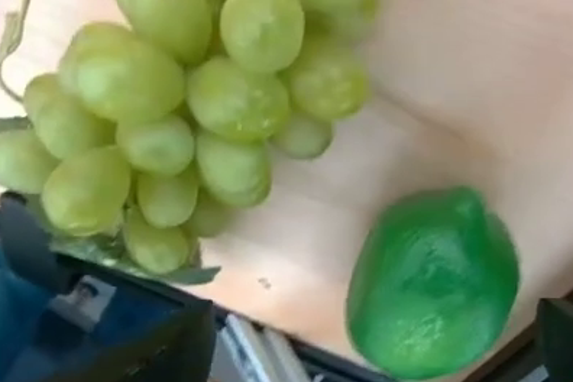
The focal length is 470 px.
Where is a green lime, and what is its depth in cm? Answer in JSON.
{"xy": [434, 281], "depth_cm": 13.0}
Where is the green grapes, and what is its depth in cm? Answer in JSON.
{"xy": [175, 97], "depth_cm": 10.3}
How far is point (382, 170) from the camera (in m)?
0.153
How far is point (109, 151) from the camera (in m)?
0.117
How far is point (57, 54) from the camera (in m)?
0.147
